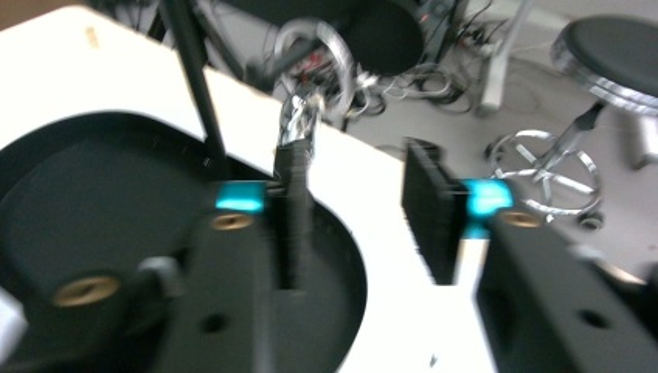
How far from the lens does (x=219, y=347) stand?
0.048 meters

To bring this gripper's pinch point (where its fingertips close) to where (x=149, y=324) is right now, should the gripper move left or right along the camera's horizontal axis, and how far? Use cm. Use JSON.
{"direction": "left", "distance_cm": 4.1}

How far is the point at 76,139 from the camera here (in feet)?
0.955

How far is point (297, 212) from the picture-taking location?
84 mm

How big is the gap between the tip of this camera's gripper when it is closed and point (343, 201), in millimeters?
169

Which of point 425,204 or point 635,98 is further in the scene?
point 635,98

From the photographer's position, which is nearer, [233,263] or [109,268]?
[233,263]

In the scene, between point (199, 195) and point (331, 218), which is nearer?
point (331, 218)

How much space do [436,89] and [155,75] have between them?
1.308 m

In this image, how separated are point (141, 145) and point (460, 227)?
29.2cm

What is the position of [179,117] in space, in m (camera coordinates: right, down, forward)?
(-0.146, -0.067, 0.329)

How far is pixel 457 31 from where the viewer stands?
1.567m

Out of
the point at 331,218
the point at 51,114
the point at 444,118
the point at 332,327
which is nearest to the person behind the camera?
the point at 332,327

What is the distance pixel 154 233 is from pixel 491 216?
23.9 cm

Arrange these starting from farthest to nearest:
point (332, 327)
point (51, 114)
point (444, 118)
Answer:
point (444, 118), point (51, 114), point (332, 327)

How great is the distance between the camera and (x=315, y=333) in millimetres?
209

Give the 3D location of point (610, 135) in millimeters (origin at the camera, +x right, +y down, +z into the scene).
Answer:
(1174, -208, 1393)

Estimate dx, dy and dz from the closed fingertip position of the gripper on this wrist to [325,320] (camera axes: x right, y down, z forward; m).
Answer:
(-0.011, 0.079, 0.102)

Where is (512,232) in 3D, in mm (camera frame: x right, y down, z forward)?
(39, 10, 70)

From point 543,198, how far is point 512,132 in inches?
12.45

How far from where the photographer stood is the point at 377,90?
56.80 inches

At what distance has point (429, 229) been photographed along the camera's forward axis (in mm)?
93

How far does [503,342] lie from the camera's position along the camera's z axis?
0.224ft

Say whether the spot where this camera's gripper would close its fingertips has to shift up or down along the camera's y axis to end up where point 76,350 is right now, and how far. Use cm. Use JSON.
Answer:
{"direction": "down", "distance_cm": 1.7}

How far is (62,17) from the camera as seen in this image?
0.429 m

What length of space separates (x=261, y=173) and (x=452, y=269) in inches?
7.35

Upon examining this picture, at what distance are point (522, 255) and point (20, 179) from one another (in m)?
0.342
